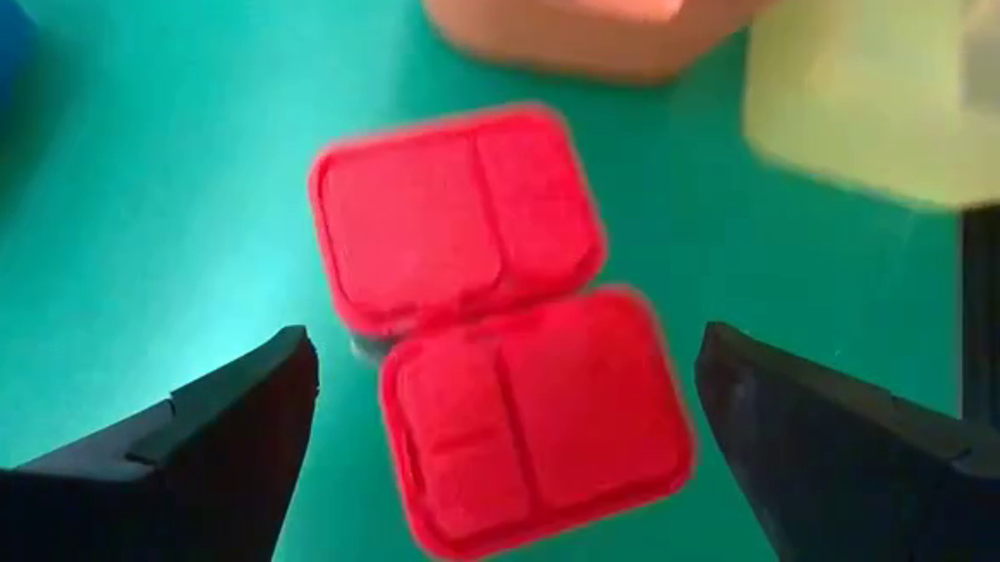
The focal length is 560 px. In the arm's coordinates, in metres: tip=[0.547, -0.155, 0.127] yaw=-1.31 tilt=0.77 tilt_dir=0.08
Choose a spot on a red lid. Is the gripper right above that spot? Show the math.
Red lid: at (543, 442)
Where the gripper would land: (488, 371)
Gap right in the picture ≈ 0.013 m
Gap up in the picture ≈ -0.015 m
Picture right, in the arm's axes = (cos(yaw), sin(yaw)) = (cos(-1.31), sin(-1.31)) = (0.258, -0.966)
Picture up, in the arm's axes = (-sin(yaw), cos(yaw)) = (0.966, 0.258)
Move = gap right × picture right + gap up × picture up = 0.013 × (0.258, -0.966) + (-0.015) × (0.966, 0.258) = (-0.011, -0.016) m
New position = tip + move = (0.547, -0.155) + (-0.011, -0.016) = (0.536, -0.171) m
Length of the move = √((-0.011)² + (-0.016)²) = 0.019 m
Lined up (within 0.02 m)? 0.019 < 0.02, so yes
